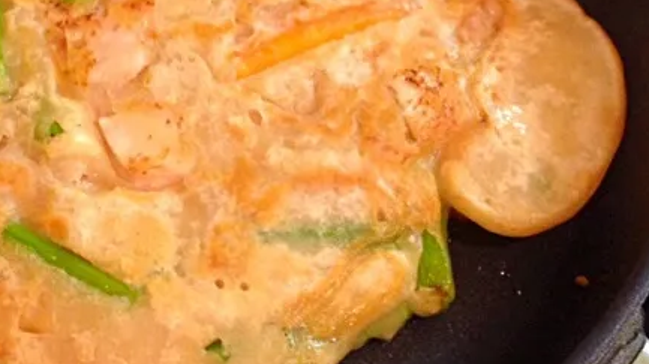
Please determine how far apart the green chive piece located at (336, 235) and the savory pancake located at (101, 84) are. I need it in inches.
Around 2.5 inches, point to point.
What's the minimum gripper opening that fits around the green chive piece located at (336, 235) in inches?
I'd say 0.2 inches.
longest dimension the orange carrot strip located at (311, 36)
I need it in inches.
1.5 inches or so.
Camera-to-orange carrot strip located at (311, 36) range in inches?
I'd estimate 17.2 inches.
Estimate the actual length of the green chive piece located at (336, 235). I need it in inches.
I'd put the green chive piece located at (336, 235) at 1.3 inches.
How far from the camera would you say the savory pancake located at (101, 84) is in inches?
I'd say 16.9 inches.
